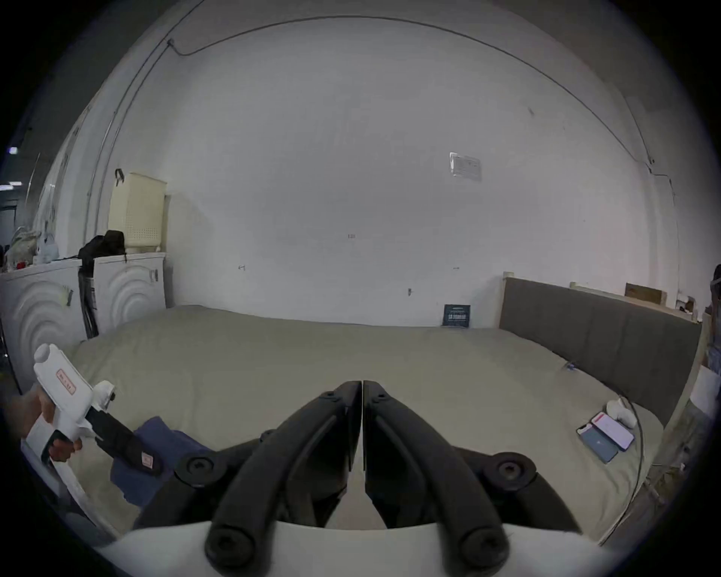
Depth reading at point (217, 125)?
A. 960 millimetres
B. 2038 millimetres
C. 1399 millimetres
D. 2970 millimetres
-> A.
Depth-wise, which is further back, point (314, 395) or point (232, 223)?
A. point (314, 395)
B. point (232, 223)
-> B.
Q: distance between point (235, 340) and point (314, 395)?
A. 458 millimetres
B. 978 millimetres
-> A.
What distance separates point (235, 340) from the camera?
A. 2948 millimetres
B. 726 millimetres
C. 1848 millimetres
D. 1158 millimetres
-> B.
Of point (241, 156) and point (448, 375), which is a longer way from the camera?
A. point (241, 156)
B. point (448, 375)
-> A.
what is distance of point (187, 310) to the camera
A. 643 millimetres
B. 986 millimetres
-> B.
